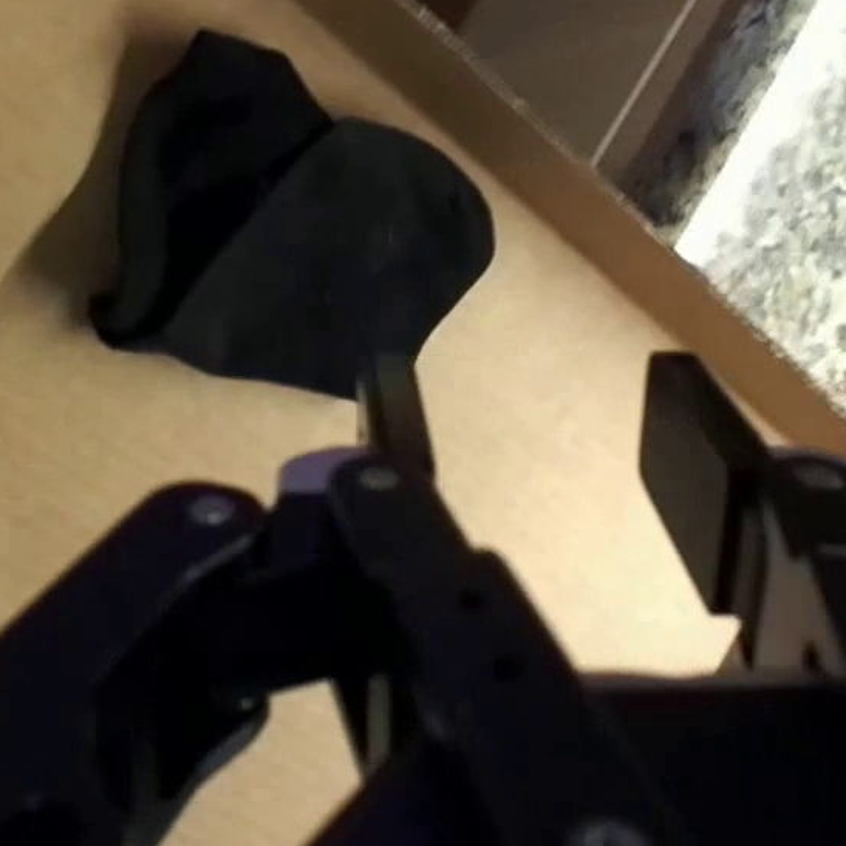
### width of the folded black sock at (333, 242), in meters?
0.082m

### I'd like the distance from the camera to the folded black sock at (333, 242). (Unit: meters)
0.340m

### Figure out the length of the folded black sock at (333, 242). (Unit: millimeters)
120mm

